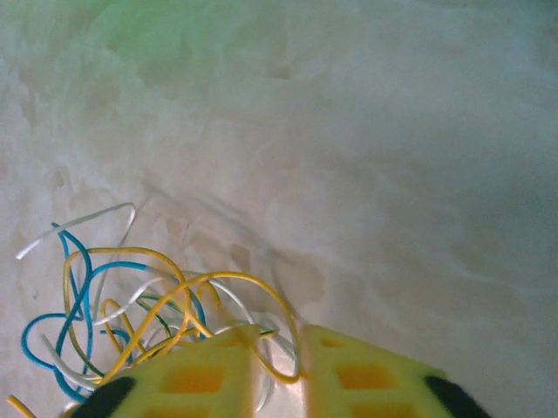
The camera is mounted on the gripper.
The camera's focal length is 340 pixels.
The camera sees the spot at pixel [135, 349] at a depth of 146 mm.
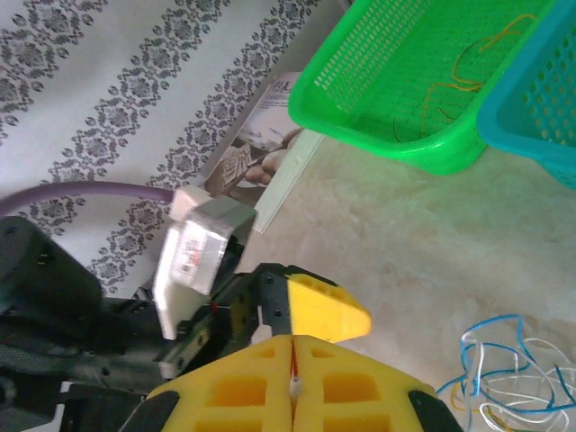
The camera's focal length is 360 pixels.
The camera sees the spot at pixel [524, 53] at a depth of 260 mm.
